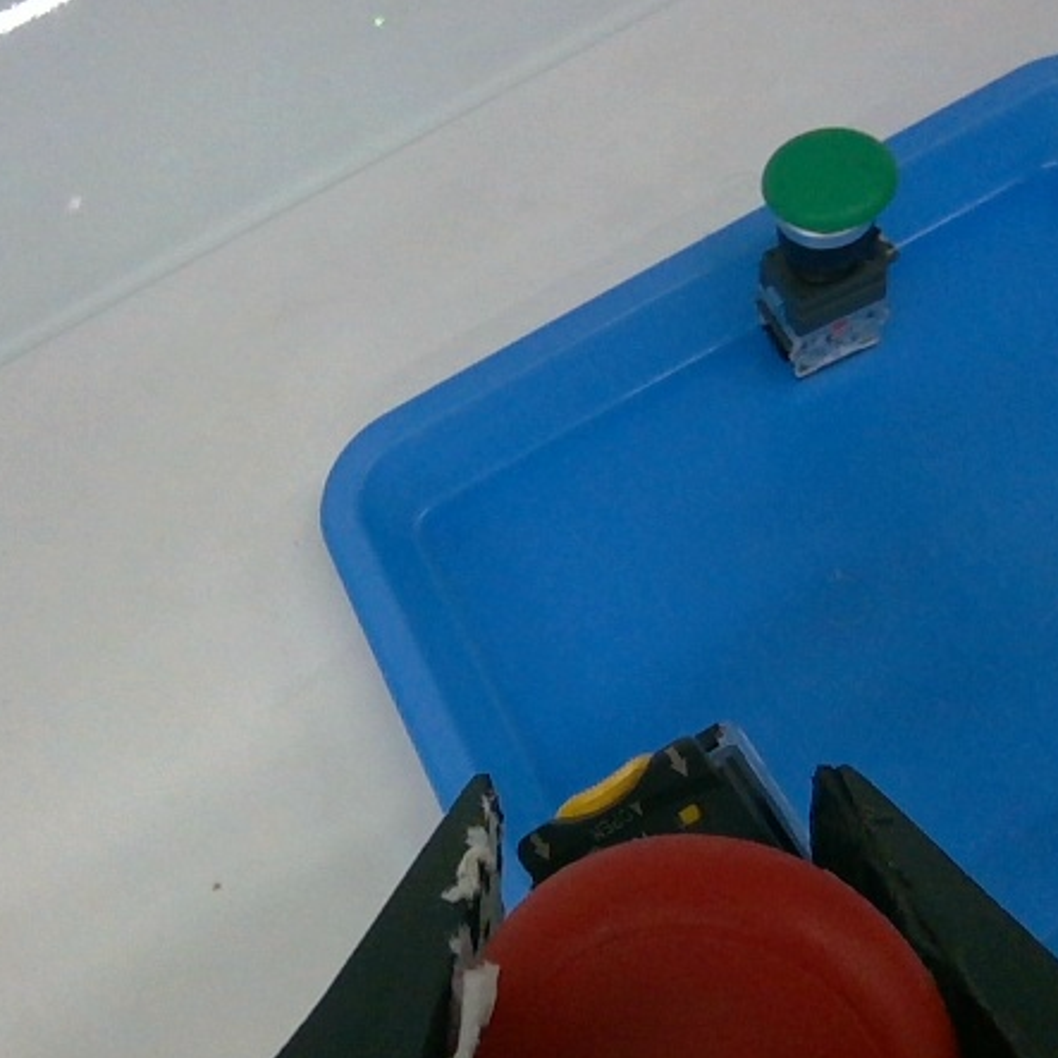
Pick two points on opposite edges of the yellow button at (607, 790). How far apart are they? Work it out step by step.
Actual size ≈ 1.1 cm
Edge pixels: (563, 818), (649, 766)
Size in the image = √((649 − 563)² + (818 − 766)²) = 100 px
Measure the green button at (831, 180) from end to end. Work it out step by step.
Actual size ≈ 3.8 cm
Edge pixels: (763, 180), (896, 180)
Size in the image = 896 − 763 = 133 px
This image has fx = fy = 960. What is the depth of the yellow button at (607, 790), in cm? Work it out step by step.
Distance = focal length × actual size / size in the image = 960 × 1.1 / 100 = 10.6 cm
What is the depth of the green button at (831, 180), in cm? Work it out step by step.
Distance = focal length × actual size / size in the image = 960 × 3.8 / 133 = 27.4 cm
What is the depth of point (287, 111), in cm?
43.3
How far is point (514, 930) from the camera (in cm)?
7.6
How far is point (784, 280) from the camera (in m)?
0.310
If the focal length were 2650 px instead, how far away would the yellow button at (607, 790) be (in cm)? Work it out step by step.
Distance = focal length × actual size / size in the image = 2650 × 1.1 / 100 = 29.2 cm
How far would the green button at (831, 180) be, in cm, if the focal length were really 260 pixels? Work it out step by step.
Distance = focal length × actual size / size in the image = 260 × 3.8 / 133 = 7.4 cm
